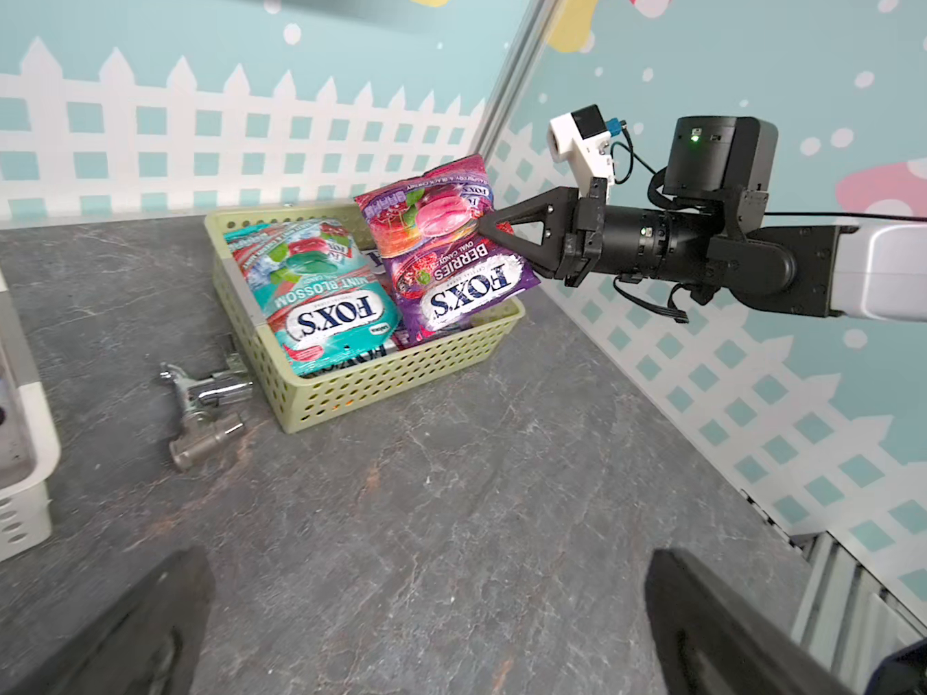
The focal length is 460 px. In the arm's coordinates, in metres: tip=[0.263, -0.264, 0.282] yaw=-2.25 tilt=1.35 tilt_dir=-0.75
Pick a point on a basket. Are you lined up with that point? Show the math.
Basket: pixel (381, 385)
Where the gripper would land, going straight down: below the picture
Offset right in the picture ~ 0.039 m
Offset up in the picture ~ 0.260 m
Picture right, in the arm's axes = (cos(yaw), sin(yaw)) = (cos(-2.25), sin(-2.25)) = (-0.628, -0.778)
Picture up, in the arm's axes = (-sin(yaw), cos(yaw)) = (0.778, -0.628)
Move = offset right * picture right + offset up * picture up = 0.039 * (-0.628, -0.778) + 0.260 * (0.778, -0.628) = (0.178, -0.194) m
New position = tip + move = (0.263, -0.264) + (0.178, -0.194) = (0.441, -0.458) m
Length of the move = sqrt(0.178**2 + (-0.194)**2) = 0.263 m
Lined up (within 0.02 m)? 0.263 >= 0.02, so no
